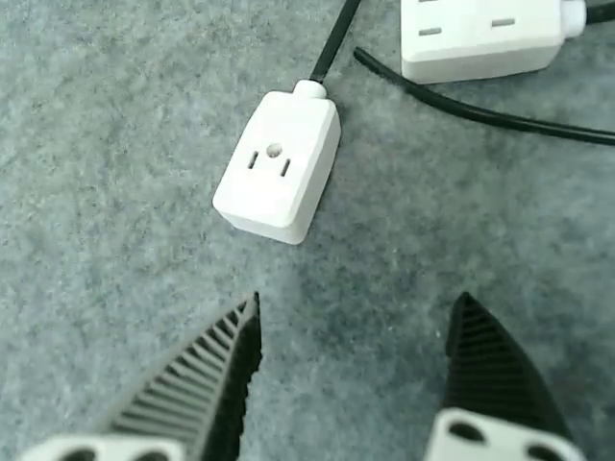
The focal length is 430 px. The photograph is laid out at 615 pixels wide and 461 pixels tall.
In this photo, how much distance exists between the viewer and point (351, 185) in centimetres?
15.6

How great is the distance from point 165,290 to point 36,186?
8.1 cm

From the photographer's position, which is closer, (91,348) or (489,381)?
(489,381)

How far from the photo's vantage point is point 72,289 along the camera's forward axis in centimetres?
17.2

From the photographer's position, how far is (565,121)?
0.145 metres

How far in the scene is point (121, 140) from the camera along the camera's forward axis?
18.4cm

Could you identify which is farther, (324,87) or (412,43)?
(324,87)

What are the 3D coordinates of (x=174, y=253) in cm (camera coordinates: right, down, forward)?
(-5.0, 0.8, 16.5)

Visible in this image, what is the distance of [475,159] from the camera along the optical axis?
0.487ft

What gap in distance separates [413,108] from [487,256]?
0.194 feet

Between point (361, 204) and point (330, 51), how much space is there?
0.063m

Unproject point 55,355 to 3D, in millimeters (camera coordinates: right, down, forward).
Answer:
(-96, 48, 166)

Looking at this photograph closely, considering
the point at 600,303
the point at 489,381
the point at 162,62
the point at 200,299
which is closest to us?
the point at 489,381

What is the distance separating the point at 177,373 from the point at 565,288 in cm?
11.5

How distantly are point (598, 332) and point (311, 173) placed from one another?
0.320 ft

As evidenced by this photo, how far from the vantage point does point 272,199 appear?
138 mm

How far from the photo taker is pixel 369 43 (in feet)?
0.552

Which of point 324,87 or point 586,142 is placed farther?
point 324,87

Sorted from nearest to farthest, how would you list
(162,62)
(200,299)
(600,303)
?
(600,303) → (200,299) → (162,62)

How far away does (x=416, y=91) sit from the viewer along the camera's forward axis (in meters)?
0.157

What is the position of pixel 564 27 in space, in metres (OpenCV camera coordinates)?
(0.080, -0.062, 0.133)

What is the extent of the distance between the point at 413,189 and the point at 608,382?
0.081 metres

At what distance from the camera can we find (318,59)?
0.172m
